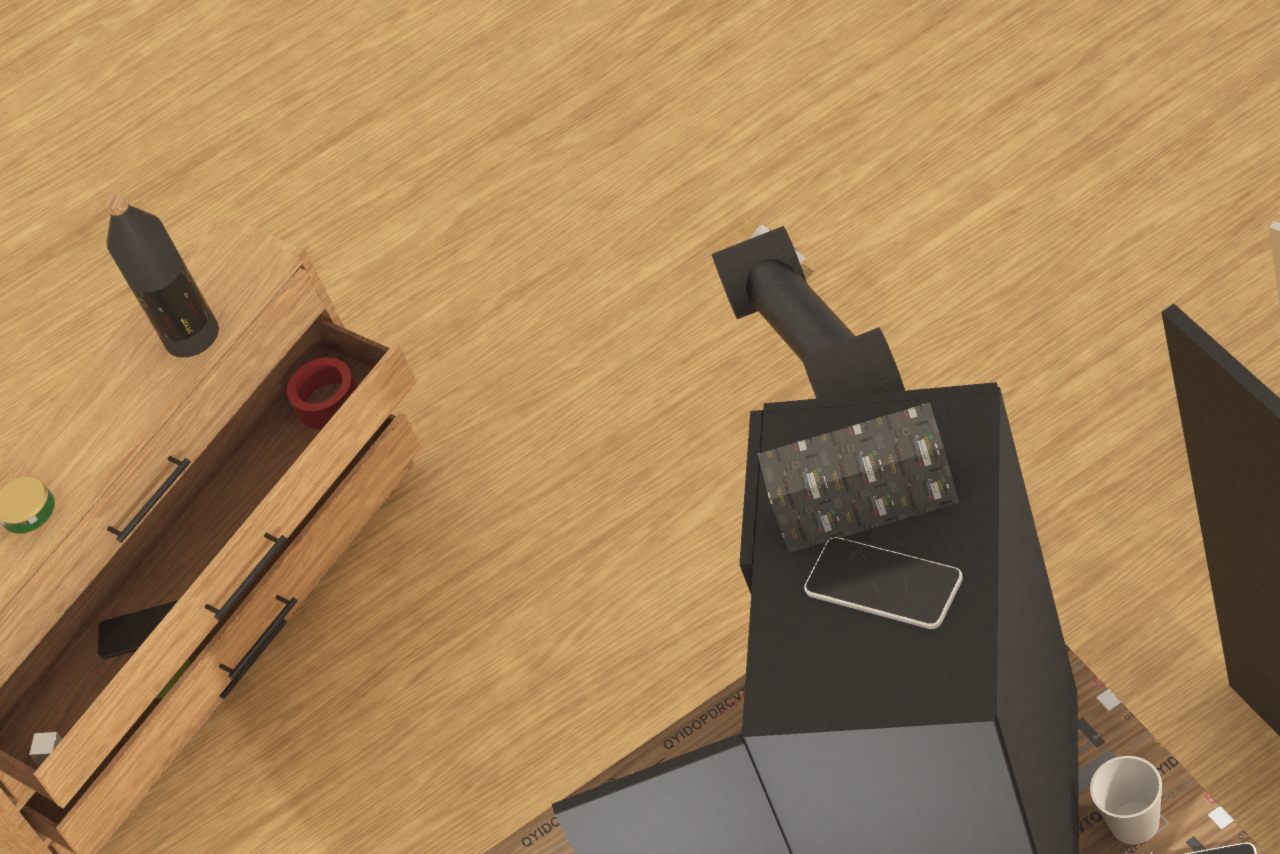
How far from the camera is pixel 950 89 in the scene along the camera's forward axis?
5.342 metres

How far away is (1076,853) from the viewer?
3501mm

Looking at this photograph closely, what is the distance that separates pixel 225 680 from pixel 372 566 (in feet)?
1.184

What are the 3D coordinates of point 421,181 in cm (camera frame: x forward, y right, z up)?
(552.7, -39.4, 44.2)

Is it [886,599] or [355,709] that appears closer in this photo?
[886,599]

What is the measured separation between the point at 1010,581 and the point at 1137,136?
85.66 inches

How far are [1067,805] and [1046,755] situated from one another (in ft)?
0.556

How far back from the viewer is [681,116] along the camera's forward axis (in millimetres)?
5464

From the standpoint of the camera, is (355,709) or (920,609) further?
(355,709)

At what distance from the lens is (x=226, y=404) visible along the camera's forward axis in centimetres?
465.6

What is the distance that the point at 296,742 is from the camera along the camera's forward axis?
483.7cm

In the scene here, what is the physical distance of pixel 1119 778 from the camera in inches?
138.39

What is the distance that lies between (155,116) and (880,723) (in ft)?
10.410

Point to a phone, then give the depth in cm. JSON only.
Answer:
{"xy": [883, 582], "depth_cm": 307.6}

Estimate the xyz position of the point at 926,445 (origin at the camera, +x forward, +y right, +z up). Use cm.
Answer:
(305.6, 28.6, -1.8)

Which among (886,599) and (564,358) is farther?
(564,358)

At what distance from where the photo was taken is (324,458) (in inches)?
183.02

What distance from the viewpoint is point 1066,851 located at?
3.410 meters
